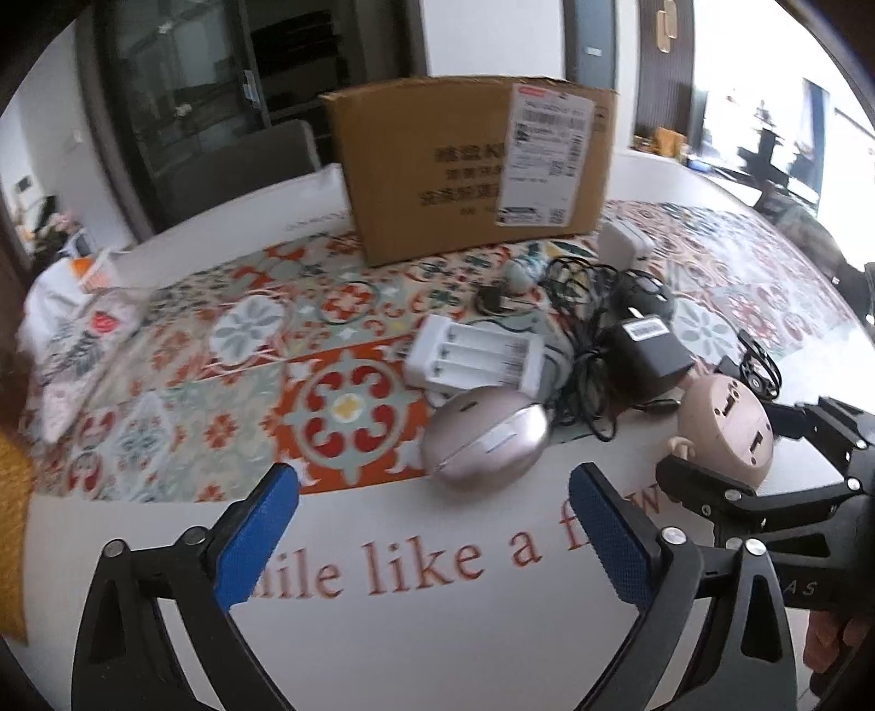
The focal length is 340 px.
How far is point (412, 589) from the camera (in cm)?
12.8
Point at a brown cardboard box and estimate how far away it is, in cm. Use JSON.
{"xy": [420, 146], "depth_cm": 19.2}
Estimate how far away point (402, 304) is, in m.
0.25
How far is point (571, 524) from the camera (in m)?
0.14
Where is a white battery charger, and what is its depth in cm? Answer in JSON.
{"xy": [451, 359], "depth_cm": 20.2}
